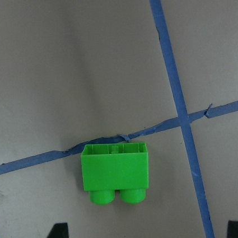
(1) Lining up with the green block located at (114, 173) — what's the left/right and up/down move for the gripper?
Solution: Just 0.024 metres left and 0.014 metres up.
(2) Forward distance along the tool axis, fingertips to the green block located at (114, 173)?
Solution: It's 0.086 metres.
